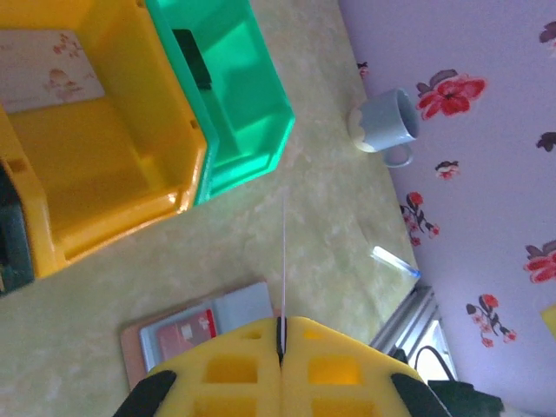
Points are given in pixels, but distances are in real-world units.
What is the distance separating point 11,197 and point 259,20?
1.340ft

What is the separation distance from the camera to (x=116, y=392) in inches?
9.60

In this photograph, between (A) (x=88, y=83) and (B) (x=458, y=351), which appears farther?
(B) (x=458, y=351)

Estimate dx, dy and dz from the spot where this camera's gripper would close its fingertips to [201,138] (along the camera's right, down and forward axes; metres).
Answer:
(-0.056, -0.080, 0.153)

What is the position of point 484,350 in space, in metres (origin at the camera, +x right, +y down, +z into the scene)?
(0.429, 0.296, 0.702)

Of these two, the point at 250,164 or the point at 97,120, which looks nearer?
the point at 97,120

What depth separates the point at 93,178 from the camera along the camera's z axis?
0.841 feet

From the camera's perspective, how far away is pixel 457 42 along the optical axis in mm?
600

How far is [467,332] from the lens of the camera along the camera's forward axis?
2.335 ft

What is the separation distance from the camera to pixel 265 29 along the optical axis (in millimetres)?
469

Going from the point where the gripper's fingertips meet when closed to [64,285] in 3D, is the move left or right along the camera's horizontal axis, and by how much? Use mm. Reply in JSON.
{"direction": "left", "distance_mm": 149}

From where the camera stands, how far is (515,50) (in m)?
0.555

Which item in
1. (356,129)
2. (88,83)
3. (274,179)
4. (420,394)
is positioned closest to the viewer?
(420,394)

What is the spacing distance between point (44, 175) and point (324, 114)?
0.408 meters

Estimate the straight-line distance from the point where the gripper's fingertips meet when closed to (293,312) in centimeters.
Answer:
31.7

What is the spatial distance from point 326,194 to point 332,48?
29.1 centimetres

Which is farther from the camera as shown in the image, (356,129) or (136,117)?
(356,129)

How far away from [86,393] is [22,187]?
15.3 cm

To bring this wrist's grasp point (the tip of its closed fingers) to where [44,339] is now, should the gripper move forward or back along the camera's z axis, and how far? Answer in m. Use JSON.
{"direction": "forward", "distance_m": 0.124}

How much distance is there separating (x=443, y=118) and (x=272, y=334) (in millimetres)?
674

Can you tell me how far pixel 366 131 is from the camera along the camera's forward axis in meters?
0.566

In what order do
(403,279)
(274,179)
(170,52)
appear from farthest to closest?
(403,279), (274,179), (170,52)

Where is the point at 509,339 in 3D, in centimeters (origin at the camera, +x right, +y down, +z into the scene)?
(45.7, 25.9, 66.7)

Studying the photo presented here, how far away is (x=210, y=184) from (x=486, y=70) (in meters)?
0.557

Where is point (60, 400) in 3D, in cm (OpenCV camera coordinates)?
(-14.1, 12.5, 21.9)

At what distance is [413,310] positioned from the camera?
2.129 ft

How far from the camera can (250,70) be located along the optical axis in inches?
13.37
